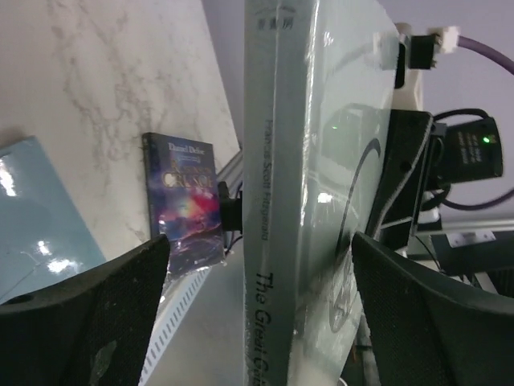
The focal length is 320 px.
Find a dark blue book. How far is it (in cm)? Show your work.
Location: (181, 172)
Edge pixels: (177, 138), (190, 272)
Size in pixels = sqrt((190 - 177)^2 + (272 - 138)^2) = 135 px
True size: about 21.1 cm
Distance from the camera = focal length * true size / size in pixels = 320 * 21.1 / 135 = 50.0 cm
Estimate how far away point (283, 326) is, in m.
0.10
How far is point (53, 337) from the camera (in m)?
0.06
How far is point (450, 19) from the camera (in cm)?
63.2
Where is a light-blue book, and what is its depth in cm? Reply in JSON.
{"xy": [49, 245], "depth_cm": 30.0}
